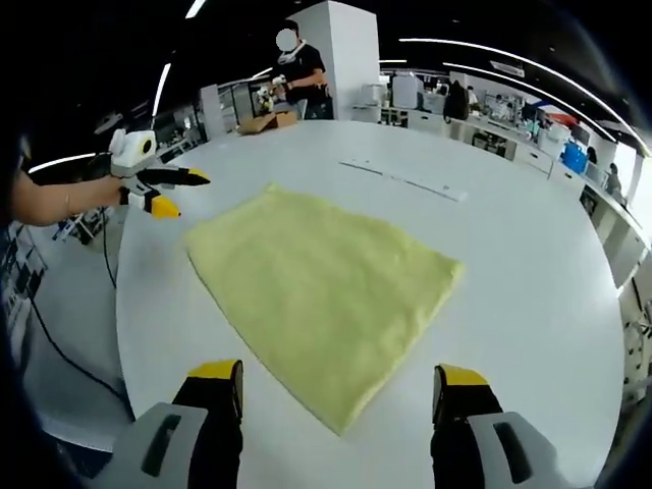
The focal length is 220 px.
[request] camera-to-point at (337, 143) minus camera-to-point at (491, 333), in cm?
[reply] Approximately 47.7cm
[request] Which of the point at (497, 284) and the point at (302, 374) is the camera farther from?
[reply] The point at (497, 284)
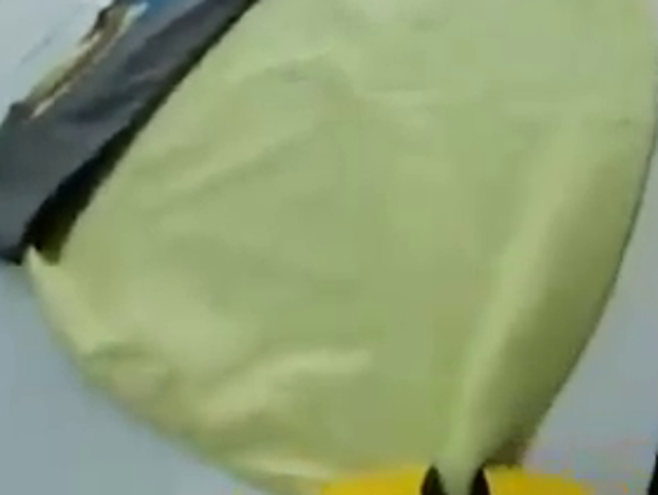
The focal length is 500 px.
[request] camera-to-point at (156, 62) minus camera-to-point at (574, 392), in cm?
[reply] Approximately 16.6cm
[request] Which of the point at (571, 24) and the point at (114, 3) is the camera farther from?
[reply] The point at (114, 3)
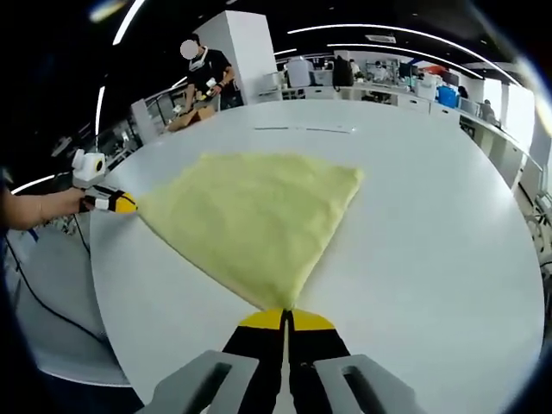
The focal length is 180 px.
[request] camera-to-point at (148, 276) minus camera-to-point at (410, 302), in cm?
[reply] Approximately 5.9cm
[request] Which of the point at (258, 212) and the point at (292, 166) is the camera farther from?
[reply] The point at (292, 166)
